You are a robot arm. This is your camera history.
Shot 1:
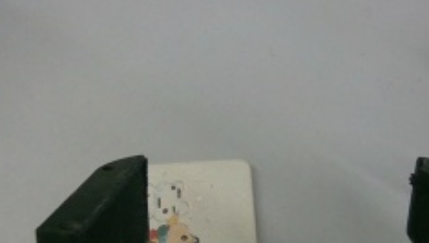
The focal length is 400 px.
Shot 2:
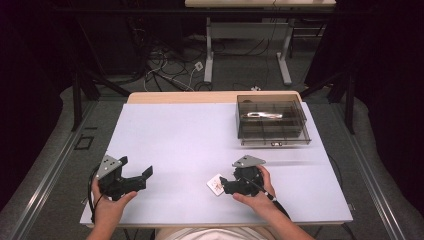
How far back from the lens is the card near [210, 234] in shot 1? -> 14.8 cm
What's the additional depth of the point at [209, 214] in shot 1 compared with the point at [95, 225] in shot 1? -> 8.8 cm
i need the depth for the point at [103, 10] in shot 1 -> 24.4 cm
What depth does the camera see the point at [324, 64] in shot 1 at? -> 20.3 cm
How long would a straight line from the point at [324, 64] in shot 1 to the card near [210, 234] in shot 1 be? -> 10.7 cm
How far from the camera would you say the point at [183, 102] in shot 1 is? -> 19.7 cm
